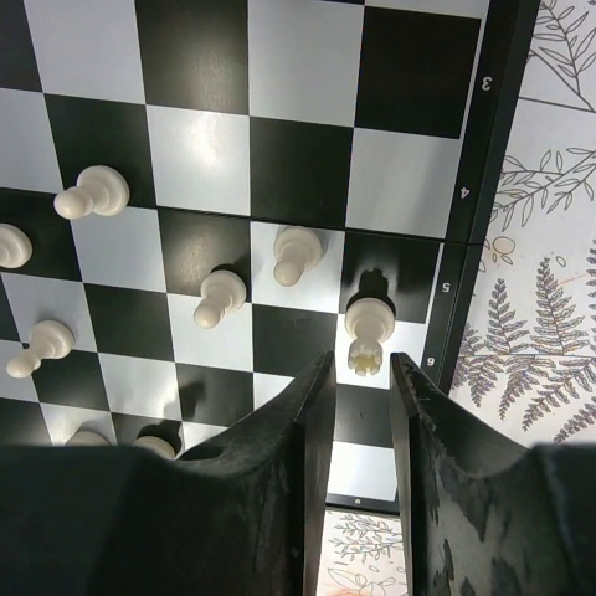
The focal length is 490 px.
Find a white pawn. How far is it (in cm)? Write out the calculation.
Location: (102, 193)
Edges: (58, 195), (128, 188)
Size in pixels = √((128 − 58)² + (195 − 188)²) = 70 px
True size ≈ 2.2 cm
Distance = focal length × true size ÷ size in pixels = 490 × 2.2 ÷ 70 = 15.4 cm
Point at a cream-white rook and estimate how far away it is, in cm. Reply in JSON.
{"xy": [369, 322], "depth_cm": 16.1}
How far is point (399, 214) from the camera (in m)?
0.157
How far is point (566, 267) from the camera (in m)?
0.179
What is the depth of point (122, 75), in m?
0.142
